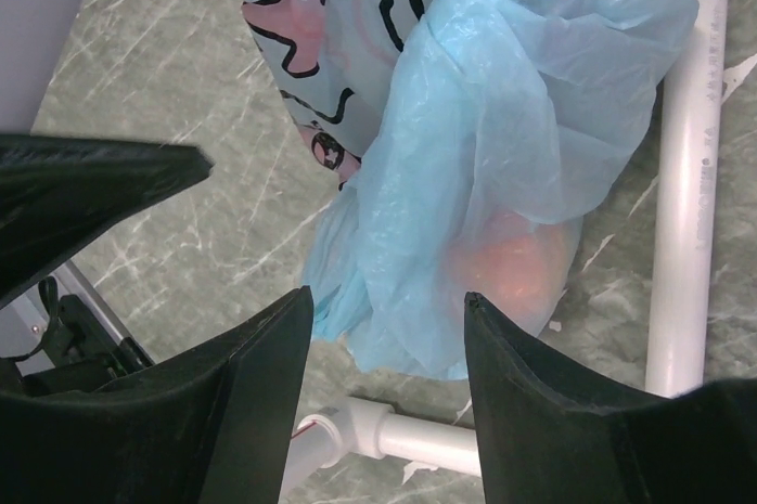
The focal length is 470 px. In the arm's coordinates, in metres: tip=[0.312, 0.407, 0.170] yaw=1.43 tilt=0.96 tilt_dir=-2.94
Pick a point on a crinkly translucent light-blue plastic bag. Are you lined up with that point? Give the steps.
Crinkly translucent light-blue plastic bag: at (534, 62)
Spot straight below the gripper: (436, 289)
Offset right in the picture ≈ 0.041 m
Offset up in the picture ≈ 0.079 m
Picture right, in the arm's axes = (cos(yaw), sin(yaw)) = (cos(1.43), sin(1.43)) = (0.140, 0.990)
Picture up, in the arm's axes = (-sin(yaw), cos(yaw)) = (-0.990, 0.140)
Move = offset right × picture right + offset up × picture up = 0.041 × (0.140, 0.990) + 0.079 × (-0.990, 0.140) = (-0.072, 0.052) m
New position = tip + move = (0.312, 0.407) + (-0.072, 0.052) = (0.240, 0.459) m
Length of the move = √((-0.072)² + 0.052²) = 0.089 m
Lined up (within 0.02 m)? 0.089 ≥ 0.02, so no
